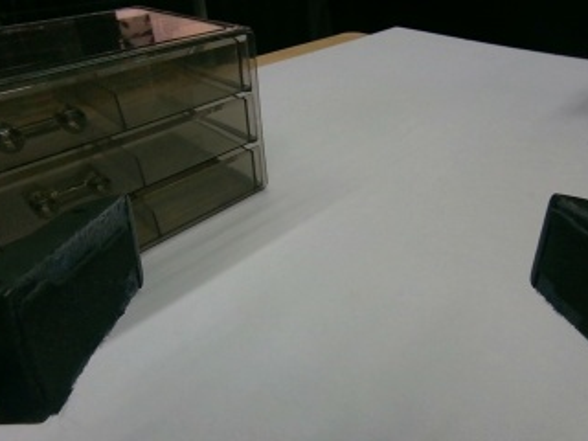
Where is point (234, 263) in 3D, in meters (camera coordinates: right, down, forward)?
(-0.033, 0.024, 0.225)

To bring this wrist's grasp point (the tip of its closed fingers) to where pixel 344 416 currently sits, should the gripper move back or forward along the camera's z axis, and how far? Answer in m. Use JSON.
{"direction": "forward", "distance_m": 0.047}

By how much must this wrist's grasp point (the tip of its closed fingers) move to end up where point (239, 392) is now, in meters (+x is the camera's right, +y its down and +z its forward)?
(-0.030, 0.075, 0.057)

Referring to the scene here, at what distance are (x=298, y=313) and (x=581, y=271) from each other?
138mm

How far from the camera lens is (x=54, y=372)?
0.063 meters

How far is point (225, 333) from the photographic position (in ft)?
0.617

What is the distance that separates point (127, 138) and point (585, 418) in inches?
9.20

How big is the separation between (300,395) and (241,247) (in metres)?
0.099

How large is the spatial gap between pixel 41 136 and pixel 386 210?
191 mm

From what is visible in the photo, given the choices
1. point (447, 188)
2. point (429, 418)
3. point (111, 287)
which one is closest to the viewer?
point (111, 287)

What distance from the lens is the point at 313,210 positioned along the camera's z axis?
0.860 ft

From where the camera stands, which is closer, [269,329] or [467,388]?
[467,388]

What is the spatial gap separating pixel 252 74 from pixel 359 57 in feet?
1.113

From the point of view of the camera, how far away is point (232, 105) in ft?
0.775

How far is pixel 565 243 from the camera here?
0.248 feet

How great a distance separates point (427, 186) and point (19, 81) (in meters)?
0.237

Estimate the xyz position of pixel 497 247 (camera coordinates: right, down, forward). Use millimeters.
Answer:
(118, 15, 227)

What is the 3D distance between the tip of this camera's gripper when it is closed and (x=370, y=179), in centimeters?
19.0

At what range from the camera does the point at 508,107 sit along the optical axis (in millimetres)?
385

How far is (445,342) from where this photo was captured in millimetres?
178

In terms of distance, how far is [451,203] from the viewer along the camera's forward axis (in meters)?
0.262

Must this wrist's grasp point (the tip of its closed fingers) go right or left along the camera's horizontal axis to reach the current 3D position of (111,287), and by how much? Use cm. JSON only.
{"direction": "left", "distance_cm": 4.4}

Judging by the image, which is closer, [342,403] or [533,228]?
[342,403]

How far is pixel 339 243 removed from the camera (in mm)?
235

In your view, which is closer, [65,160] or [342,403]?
[342,403]

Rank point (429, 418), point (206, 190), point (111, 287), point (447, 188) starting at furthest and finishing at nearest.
point (447, 188), point (206, 190), point (429, 418), point (111, 287)

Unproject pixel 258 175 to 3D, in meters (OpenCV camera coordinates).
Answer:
(-0.024, -0.031, 0.273)
